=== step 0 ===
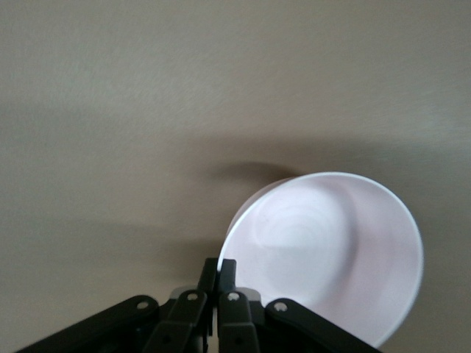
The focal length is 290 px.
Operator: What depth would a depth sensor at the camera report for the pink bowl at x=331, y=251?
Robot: 201 mm.
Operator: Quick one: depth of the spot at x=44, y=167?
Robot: 195 mm.
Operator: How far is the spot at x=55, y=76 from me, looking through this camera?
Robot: 185 mm.
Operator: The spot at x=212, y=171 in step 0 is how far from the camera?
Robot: 195 mm.
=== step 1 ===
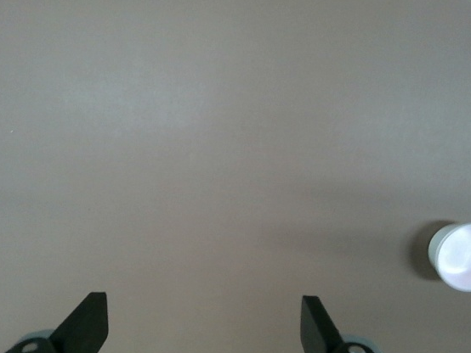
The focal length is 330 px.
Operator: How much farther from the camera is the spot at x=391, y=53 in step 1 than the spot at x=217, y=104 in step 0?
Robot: 403 mm.
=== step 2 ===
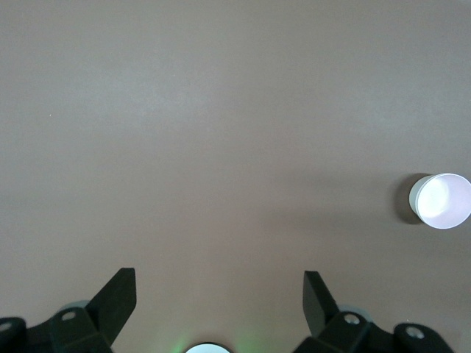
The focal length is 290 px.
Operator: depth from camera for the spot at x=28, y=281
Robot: 681 mm.
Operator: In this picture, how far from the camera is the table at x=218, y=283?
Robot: 678 mm.
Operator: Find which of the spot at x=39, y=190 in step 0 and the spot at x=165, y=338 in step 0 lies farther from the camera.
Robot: The spot at x=39, y=190 in step 0.
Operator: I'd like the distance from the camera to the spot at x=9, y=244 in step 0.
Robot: 205 mm.
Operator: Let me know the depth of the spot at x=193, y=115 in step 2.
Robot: 619 mm.
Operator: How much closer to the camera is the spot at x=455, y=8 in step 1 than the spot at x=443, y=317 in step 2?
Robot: 105 mm.
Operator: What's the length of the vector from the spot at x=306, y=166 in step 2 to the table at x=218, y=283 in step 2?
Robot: 344 mm.
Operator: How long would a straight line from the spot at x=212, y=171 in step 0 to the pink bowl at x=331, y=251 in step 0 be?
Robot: 100 mm.
